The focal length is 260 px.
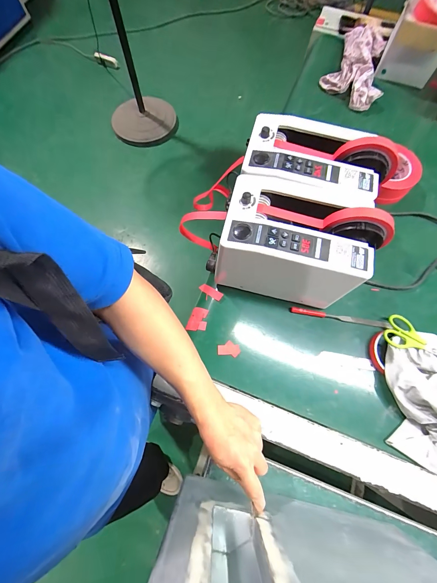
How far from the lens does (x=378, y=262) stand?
51.6 centimetres

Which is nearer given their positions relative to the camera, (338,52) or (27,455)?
(27,455)

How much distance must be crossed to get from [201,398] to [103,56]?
7.541ft

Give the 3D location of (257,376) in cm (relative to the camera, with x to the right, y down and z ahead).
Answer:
(6.4, 14.0, 42.8)

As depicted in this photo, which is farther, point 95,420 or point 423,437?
point 423,437

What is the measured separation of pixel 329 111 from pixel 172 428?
1.203 meters

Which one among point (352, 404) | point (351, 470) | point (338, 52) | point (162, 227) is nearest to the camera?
point (351, 470)

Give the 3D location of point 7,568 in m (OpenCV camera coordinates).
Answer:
(-0.143, 0.187, 0.175)

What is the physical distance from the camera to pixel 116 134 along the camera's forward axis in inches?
63.56

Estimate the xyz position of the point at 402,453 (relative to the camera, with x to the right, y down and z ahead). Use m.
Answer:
(0.277, 0.245, 0.391)

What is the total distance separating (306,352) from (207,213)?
0.293 meters

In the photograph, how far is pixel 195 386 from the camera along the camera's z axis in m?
0.305

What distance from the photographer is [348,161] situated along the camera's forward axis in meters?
0.408

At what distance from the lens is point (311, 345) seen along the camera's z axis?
17.97 inches

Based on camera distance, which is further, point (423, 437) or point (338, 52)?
point (338, 52)

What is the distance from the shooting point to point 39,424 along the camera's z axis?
0.593ft

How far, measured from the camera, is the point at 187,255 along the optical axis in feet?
4.426

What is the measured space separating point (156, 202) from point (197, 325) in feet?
3.735

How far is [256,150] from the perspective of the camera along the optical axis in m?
0.419

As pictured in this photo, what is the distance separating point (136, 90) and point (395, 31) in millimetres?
1396

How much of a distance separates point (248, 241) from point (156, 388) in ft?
0.884

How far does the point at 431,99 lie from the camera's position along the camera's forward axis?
71.7 cm

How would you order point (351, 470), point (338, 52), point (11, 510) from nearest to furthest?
point (11, 510), point (351, 470), point (338, 52)
